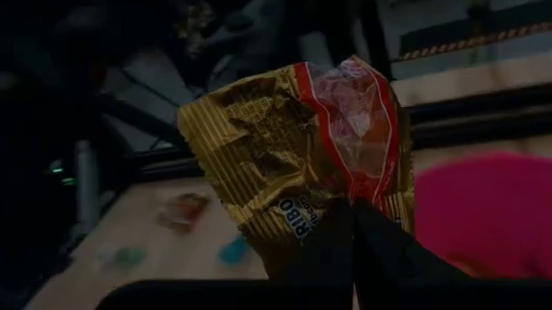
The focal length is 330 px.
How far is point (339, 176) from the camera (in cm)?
10.5
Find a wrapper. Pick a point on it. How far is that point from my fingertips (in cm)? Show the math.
Where the fingertips would meet: pixel (352, 212), depth ~ 10.9 cm
Wrapper: pixel (295, 134), depth ~ 10.8 cm
Forward = object depth - fingertip depth = 10.8 - 10.9 = -0.1 cm
Right of the fingertips ~ -1.9 cm
Down from the fingertips ~ -2.6 cm
Total distance = sqrt(forward**2 + right**2 + down**2) = sqrt((-0.1)**2 + (-1.9)**2 + (-2.6)**2) = 3.2 cm
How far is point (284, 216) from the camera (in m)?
0.104
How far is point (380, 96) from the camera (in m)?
0.113
